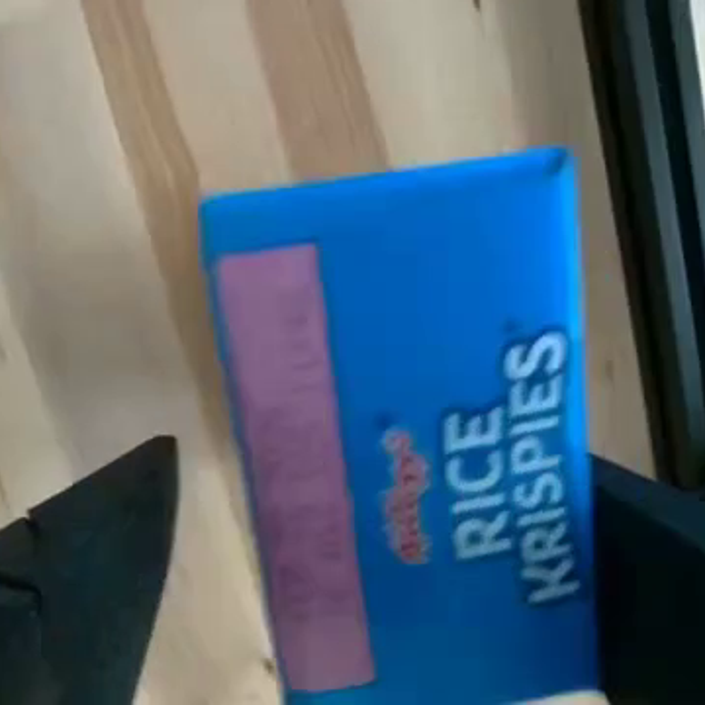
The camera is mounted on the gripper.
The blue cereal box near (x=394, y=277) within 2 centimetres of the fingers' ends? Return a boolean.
False
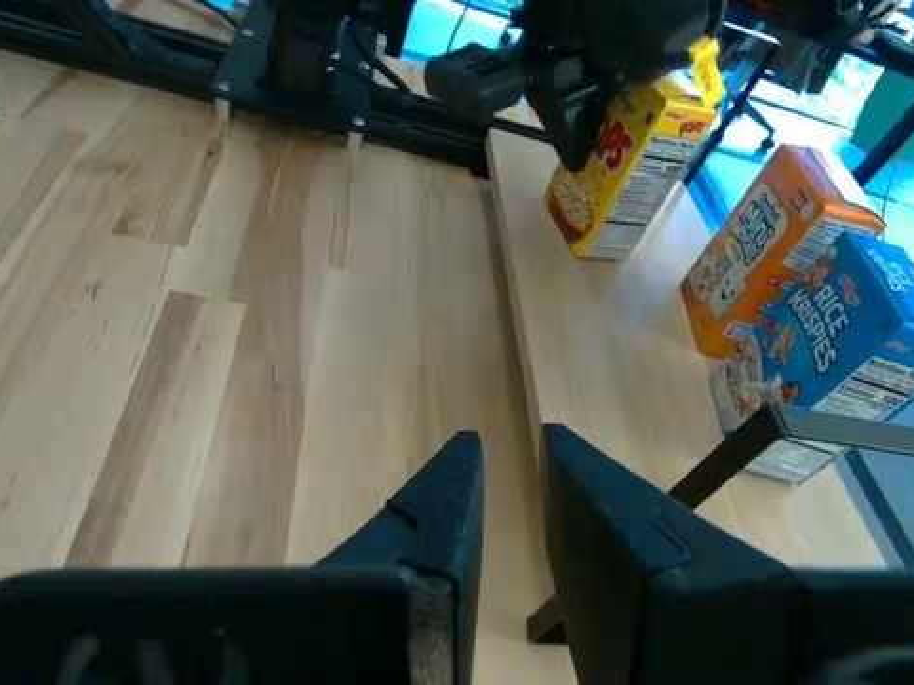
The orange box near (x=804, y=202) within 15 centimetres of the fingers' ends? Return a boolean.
False
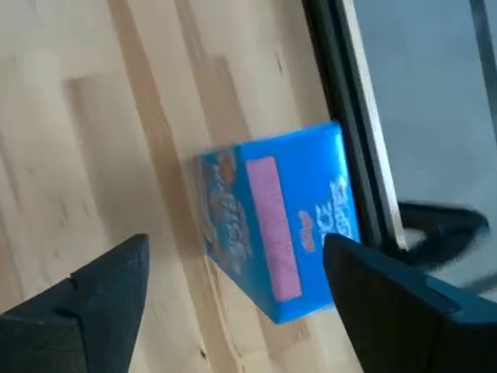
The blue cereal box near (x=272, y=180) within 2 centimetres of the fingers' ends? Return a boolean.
False
